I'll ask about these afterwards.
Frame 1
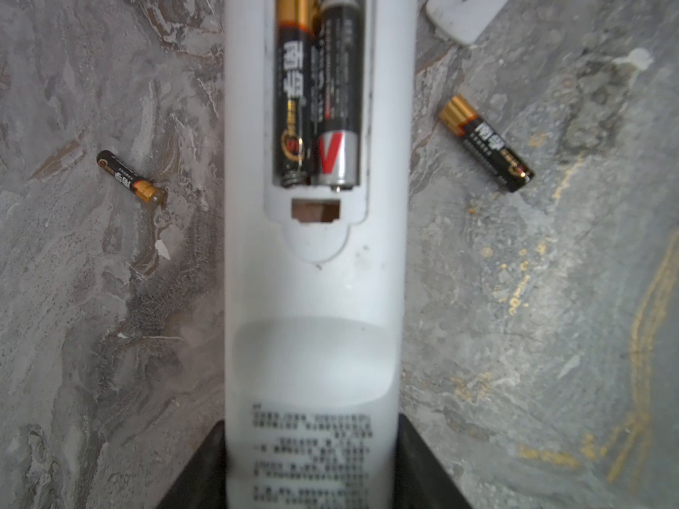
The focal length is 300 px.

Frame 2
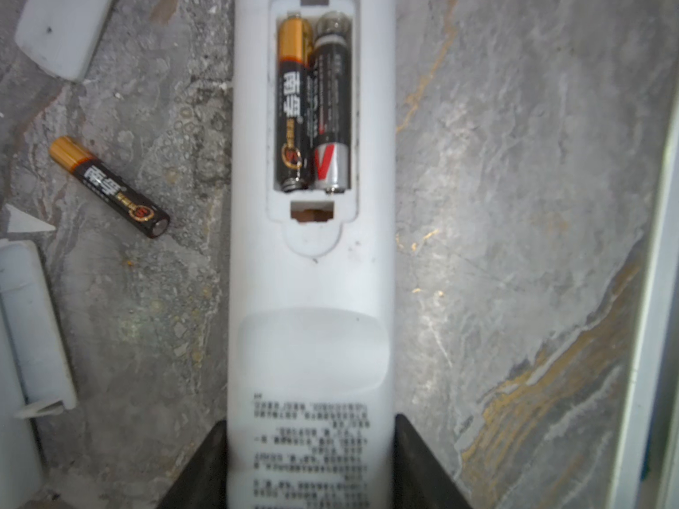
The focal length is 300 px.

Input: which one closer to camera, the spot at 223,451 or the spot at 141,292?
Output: spot at 223,451
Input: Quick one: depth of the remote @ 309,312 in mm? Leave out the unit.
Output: 81
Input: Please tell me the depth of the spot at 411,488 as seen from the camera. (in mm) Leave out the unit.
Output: 74
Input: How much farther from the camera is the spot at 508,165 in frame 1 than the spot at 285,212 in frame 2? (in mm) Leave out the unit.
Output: 40
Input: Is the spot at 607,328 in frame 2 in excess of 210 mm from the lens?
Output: no
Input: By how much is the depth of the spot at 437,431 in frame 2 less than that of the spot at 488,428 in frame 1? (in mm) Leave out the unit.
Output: 29
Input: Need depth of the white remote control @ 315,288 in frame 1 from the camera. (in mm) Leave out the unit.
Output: 73
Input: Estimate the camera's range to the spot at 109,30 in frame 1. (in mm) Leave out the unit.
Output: 162
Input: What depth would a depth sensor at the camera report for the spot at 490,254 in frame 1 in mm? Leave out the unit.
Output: 136
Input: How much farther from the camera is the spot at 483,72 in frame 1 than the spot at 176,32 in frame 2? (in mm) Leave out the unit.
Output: 31
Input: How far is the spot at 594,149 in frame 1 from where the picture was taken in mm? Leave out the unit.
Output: 128
